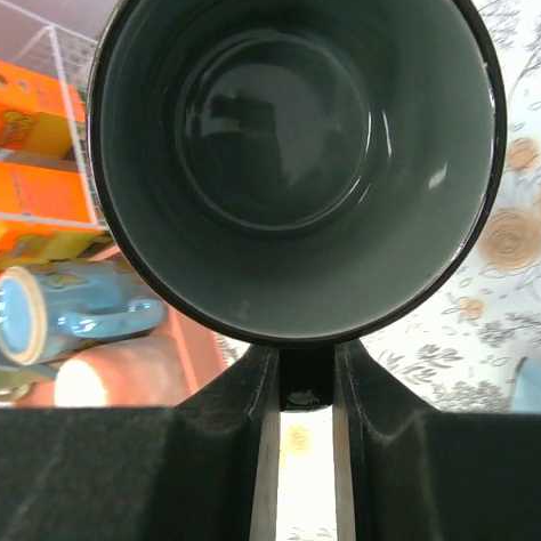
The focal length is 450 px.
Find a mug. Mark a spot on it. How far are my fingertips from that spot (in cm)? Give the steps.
Where the fingertips would meet: at (310, 329), depth: about 14.9 cm
Mug: at (54, 309), depth: about 35.7 cm
Forward = object depth - fingertip depth = 35.7 - 14.9 = 20.8 cm
Right of the fingertips: about -20.7 cm
Down from the fingertips: about 1.1 cm
Straight-line distance = sqrt(forward^2 + right^2 + down^2) = sqrt(20.8^2 + (-20.7)^2 + 1.1^2) = 29.4 cm
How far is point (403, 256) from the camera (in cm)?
11.6
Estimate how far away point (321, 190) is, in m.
0.13
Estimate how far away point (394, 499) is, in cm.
4.7
